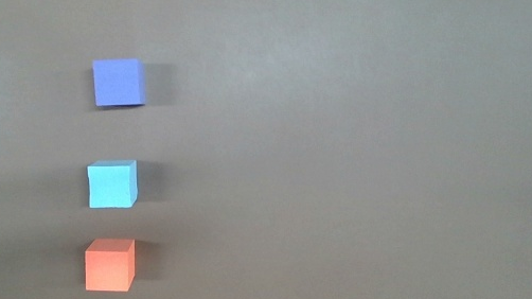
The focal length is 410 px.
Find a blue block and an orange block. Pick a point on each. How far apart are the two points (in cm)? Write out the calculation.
Blue block: pixel (118, 77), depth ≈ 54.8 cm
Orange block: pixel (109, 258), depth ≈ 59.3 cm
Offset in the image plane ≈ 25.2 cm
Depth offset = 59.3 - 54.8 = 4.5 cm
Total distance = √(offset in the image plane² + depth offset²) = √(25.2² + 4.5²) = 25.6 cm
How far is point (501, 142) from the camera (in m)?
0.625
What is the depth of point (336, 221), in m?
0.646
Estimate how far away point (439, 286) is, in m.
0.665
